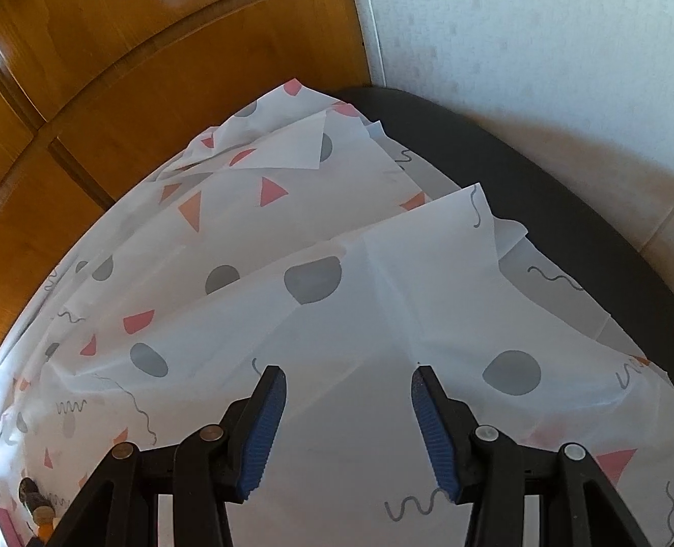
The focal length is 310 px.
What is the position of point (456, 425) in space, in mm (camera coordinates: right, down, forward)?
(33, 43, 76)

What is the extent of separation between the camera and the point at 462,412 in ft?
0.267

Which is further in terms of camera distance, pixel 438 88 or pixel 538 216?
pixel 438 88

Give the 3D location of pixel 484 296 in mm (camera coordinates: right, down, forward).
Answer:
(86, 13, 168)

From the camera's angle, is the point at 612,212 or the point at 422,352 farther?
the point at 612,212

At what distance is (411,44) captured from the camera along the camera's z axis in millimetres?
293

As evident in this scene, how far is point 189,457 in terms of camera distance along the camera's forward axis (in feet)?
0.204

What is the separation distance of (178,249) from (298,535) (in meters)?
0.238

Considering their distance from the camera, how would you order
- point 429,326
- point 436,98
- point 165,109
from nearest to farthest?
point 429,326, point 165,109, point 436,98

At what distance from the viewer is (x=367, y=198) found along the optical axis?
244mm

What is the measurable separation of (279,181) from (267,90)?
0.568 ft

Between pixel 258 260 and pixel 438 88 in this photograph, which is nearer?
pixel 258 260

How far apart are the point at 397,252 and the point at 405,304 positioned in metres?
0.026

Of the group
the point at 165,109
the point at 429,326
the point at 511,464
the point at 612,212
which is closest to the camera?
the point at 511,464

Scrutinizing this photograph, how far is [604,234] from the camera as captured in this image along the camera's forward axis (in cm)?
18.8

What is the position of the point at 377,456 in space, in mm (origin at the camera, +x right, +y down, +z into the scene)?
(22, 101, 151)

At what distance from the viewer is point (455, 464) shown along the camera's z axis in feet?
0.206

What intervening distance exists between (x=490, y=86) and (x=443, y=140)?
0.272 ft

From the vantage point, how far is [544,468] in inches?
2.22

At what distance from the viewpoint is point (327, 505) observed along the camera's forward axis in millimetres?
142

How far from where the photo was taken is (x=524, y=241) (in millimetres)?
199

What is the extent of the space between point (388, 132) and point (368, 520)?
0.318 m

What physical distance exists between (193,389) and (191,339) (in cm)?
4.2
